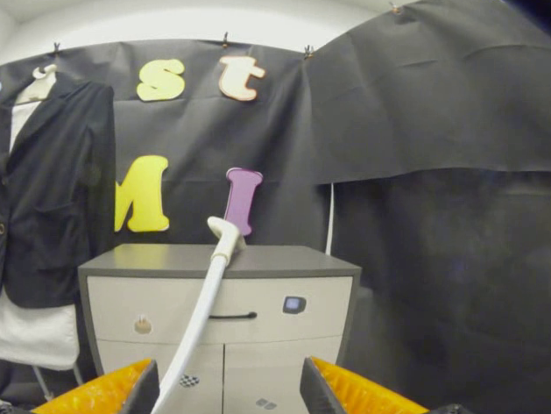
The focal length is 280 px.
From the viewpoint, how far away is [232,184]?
1102mm

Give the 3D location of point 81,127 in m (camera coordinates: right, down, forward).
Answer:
(-0.440, -0.241, 0.526)

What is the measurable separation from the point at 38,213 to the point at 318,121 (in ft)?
3.193

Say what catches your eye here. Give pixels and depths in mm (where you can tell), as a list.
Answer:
- dark blazer [36, 204]: 458 mm
- black cloth wall [455, 107]
- pale cabinet [221, 362]: 470 mm
- white garment [25, 331]: 388 mm

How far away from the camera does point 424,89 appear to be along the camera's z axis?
560 mm

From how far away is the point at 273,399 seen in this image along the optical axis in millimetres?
499

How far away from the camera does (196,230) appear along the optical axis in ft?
3.438

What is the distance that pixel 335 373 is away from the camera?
115mm

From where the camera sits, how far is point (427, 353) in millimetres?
591

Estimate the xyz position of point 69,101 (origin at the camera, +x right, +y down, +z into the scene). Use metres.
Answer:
(-0.488, -0.339, 0.519)

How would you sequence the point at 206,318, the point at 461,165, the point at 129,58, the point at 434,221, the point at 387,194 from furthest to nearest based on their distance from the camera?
the point at 129,58
the point at 387,194
the point at 434,221
the point at 461,165
the point at 206,318

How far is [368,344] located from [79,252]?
3.035 ft

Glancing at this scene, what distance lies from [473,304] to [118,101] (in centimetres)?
144.2

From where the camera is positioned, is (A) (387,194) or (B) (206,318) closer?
(B) (206,318)

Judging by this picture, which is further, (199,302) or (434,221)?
(434,221)

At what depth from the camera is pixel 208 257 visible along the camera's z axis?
58.9cm

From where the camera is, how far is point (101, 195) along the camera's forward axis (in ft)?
1.838

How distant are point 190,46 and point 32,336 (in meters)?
1.412
